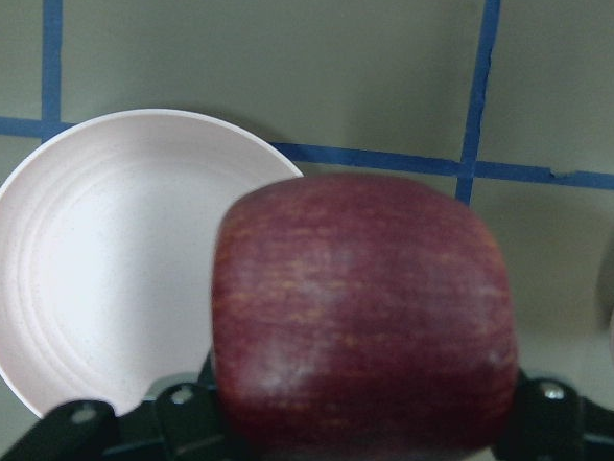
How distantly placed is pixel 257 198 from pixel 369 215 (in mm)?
28

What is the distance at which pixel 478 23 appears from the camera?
11.09 inches

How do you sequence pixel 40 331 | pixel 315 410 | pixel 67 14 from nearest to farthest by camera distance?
pixel 315 410 < pixel 67 14 < pixel 40 331

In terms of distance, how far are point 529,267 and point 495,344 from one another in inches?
9.25

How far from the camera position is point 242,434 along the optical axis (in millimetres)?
87

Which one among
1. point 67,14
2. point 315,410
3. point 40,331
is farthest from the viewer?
point 40,331

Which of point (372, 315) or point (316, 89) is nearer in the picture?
point (372, 315)

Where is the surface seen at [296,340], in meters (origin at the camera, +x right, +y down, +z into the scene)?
(-0.002, 0.021, 0.095)

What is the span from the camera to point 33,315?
0.282 m

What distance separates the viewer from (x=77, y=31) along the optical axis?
265 millimetres

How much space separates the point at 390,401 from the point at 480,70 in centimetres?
24.6

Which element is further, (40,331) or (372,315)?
(40,331)

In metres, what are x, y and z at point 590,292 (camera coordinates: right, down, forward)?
(0.188, 0.041, 0.321)

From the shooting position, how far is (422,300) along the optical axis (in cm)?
9.8

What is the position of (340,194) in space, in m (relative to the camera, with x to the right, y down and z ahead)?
(0.008, -0.008, 0.109)

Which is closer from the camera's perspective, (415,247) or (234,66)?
(415,247)

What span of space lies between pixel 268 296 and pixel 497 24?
0.843ft

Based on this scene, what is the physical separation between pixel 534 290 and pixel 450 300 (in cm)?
24.9

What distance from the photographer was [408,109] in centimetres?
28.8

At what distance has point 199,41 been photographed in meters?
0.271

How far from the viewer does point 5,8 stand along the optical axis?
260 mm

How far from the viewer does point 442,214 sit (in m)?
0.109

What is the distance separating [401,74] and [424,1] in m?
0.042
